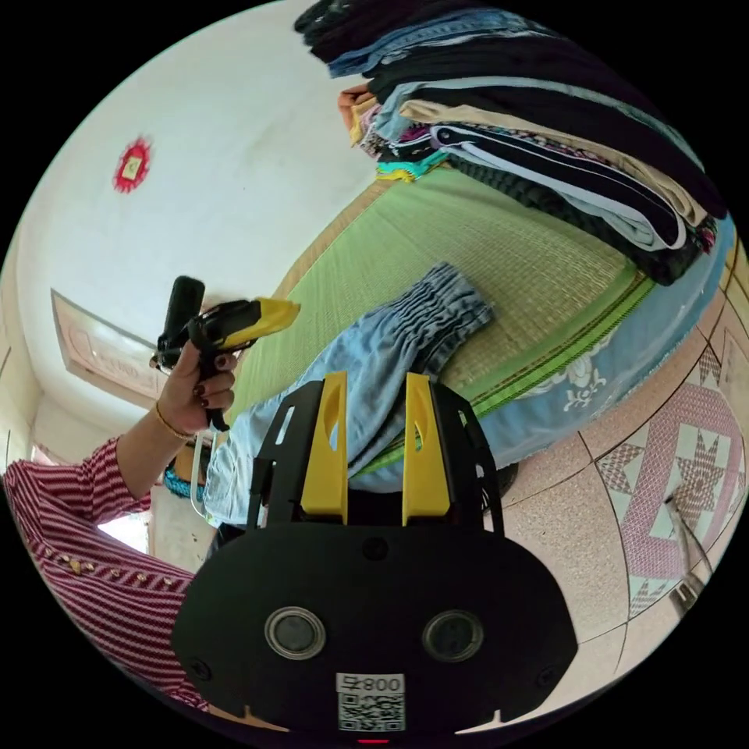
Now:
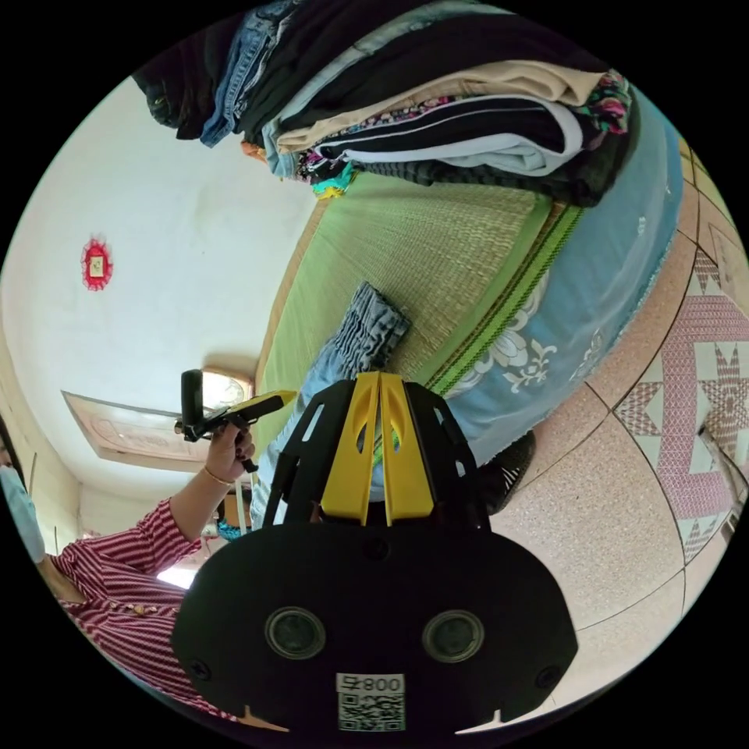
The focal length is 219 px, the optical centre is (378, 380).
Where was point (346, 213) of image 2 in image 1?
[414, 199]
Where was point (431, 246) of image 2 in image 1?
[524, 258]
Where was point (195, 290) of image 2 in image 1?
[220, 224]
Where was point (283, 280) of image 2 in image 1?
[313, 244]
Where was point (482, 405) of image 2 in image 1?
[540, 413]
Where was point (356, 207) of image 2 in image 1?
[428, 197]
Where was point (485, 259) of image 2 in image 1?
[580, 289]
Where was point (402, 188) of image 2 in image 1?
[493, 197]
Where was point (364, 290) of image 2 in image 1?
[446, 268]
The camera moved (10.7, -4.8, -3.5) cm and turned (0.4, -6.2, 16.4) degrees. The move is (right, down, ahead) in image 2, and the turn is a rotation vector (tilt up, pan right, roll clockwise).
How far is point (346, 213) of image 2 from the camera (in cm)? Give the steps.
Same point in image 1: (414, 199)
Lens distortion: too large to triangulate
Depth ~ 55.7 cm
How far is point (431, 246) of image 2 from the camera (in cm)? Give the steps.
Same point in image 1: (524, 258)
Lens distortion: too large to triangulate
Depth ~ 26.2 cm
